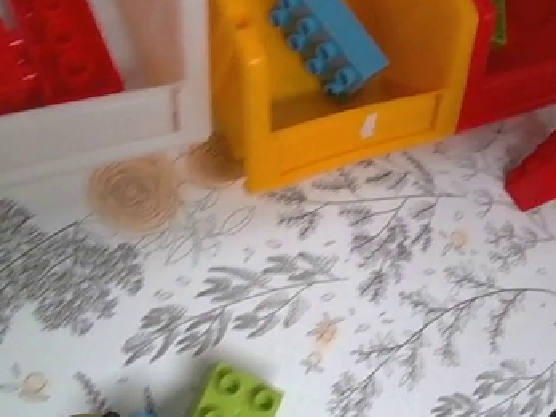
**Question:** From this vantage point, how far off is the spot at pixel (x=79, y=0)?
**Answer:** 0.278 m

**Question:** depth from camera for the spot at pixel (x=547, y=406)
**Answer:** 0.326 m

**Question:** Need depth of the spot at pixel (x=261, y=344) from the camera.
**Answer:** 0.286 m

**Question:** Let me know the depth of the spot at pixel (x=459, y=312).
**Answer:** 0.325 m

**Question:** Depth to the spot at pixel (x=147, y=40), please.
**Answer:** 0.283 m

